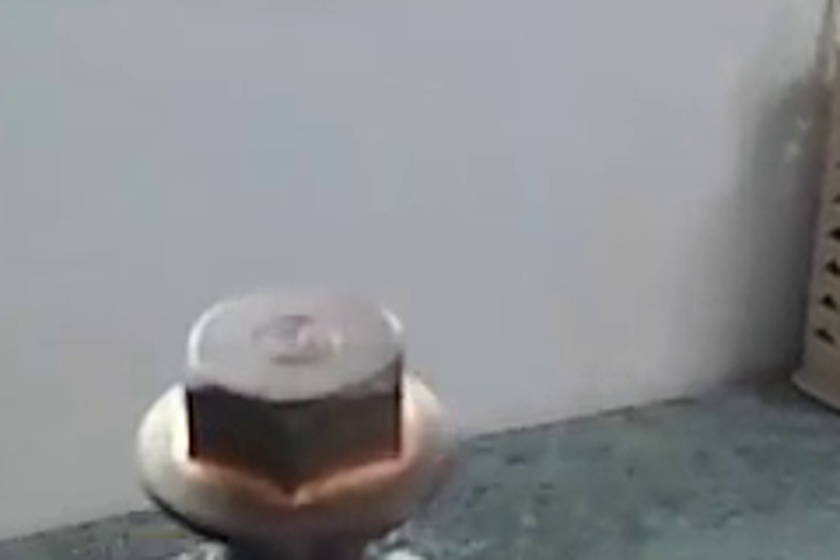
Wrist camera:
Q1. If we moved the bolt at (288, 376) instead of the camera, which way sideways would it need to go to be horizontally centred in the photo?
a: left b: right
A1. b

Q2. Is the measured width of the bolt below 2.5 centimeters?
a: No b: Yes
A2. b

